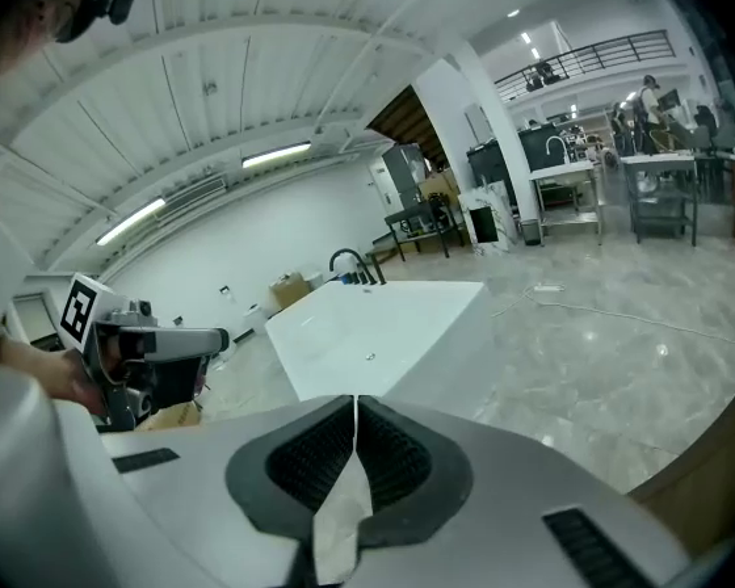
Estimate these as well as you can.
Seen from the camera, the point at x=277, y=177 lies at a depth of 354 cm.
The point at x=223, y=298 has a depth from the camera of 347 cm.
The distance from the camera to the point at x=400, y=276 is 300 cm.
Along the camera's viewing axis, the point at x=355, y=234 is 484 cm out.
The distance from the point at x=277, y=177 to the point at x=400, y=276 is 321 cm.
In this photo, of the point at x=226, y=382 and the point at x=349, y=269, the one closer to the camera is the point at x=226, y=382.
